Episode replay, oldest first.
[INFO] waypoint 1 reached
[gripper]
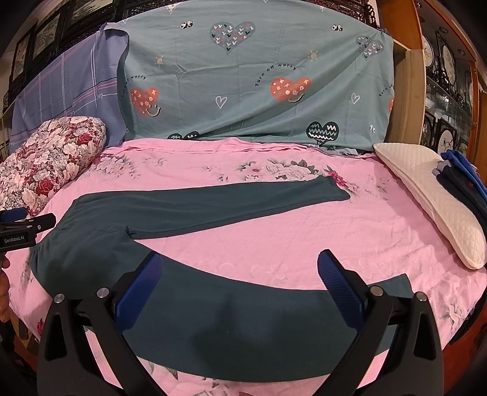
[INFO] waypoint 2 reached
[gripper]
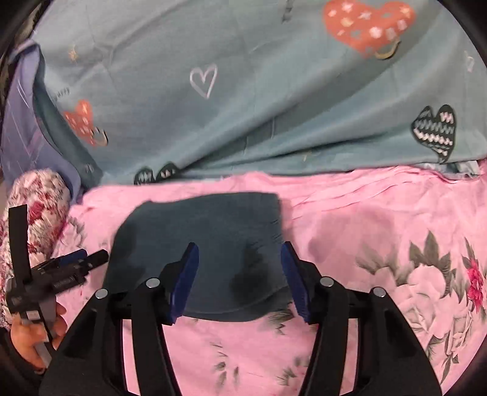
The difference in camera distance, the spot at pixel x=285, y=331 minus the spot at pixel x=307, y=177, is -10.8 cm.
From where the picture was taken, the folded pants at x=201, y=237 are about 20.7 cm away.
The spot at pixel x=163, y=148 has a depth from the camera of 33.0 cm.
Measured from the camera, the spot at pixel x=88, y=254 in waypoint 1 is 23.6 cm away.
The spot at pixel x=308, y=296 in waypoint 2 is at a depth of 7.0 cm.
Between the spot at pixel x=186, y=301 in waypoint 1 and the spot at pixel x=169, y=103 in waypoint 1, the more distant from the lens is the spot at pixel x=169, y=103 in waypoint 1.
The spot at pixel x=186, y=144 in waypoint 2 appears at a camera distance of 30.5 cm.
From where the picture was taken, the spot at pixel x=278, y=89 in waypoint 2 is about 21.5 cm away.
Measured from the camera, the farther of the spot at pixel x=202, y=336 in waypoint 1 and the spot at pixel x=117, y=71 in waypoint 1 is the spot at pixel x=117, y=71 in waypoint 1.
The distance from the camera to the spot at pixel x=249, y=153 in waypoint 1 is 62.4 cm.
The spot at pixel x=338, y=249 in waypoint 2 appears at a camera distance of 18.2 cm.
